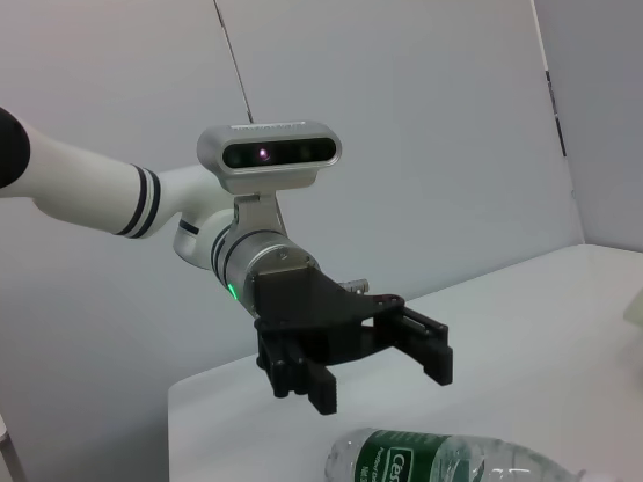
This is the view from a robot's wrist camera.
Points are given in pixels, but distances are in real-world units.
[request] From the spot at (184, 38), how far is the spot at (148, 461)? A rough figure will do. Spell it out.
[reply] fifty-three centimetres
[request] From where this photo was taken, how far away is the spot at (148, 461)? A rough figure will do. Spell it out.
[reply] ninety-one centimetres
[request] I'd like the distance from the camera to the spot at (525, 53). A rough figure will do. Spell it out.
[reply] ninety-four centimetres
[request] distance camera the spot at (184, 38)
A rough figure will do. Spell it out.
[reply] eighty-five centimetres
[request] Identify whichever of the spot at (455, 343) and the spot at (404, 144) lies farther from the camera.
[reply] the spot at (404, 144)
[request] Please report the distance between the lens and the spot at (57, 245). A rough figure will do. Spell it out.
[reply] eighty-five centimetres
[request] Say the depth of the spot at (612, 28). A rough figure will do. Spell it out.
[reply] eighty centimetres
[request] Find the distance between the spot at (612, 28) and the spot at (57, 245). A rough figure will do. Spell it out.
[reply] sixty-nine centimetres
